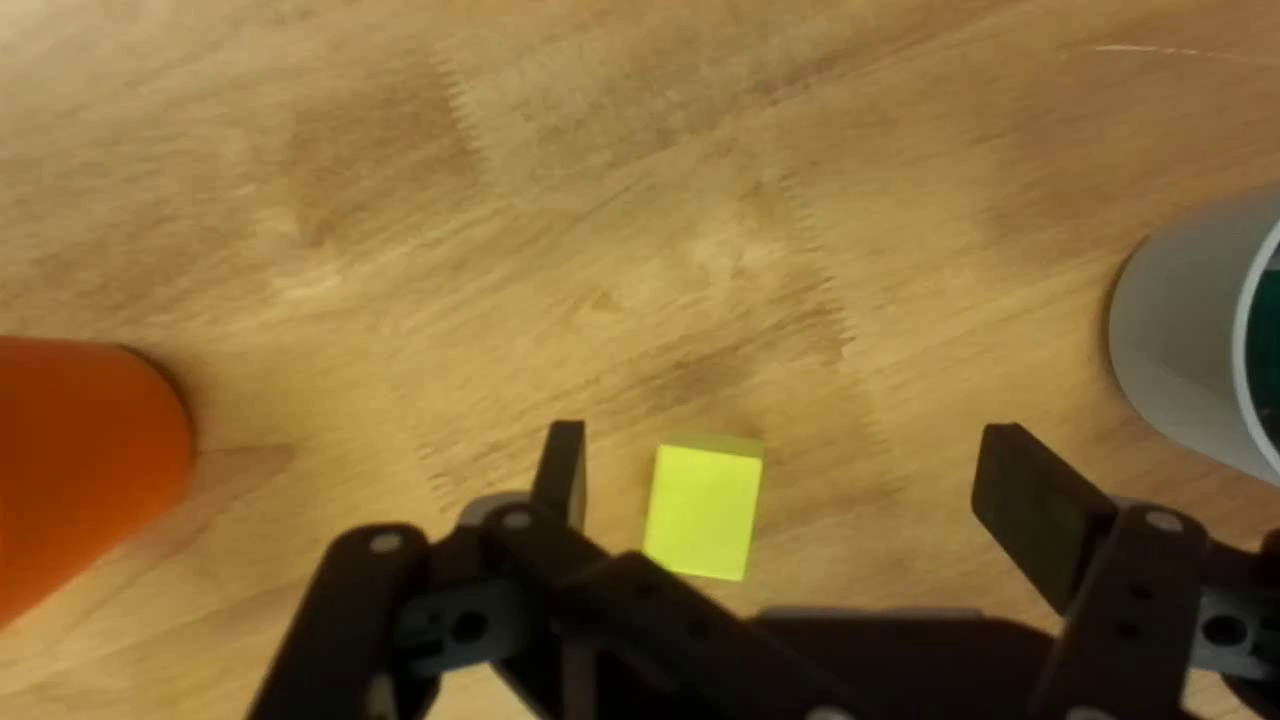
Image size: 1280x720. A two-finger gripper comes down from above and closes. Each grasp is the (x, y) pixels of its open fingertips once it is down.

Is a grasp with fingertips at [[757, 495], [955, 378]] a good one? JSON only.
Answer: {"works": false, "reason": "finger_hits_object"}

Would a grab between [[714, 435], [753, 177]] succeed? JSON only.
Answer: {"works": false, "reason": "finger_hits_object"}

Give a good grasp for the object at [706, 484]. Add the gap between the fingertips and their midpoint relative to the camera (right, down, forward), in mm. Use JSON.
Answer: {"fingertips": [[608, 478], [774, 499]], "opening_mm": 50, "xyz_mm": [14, 37, 216]}

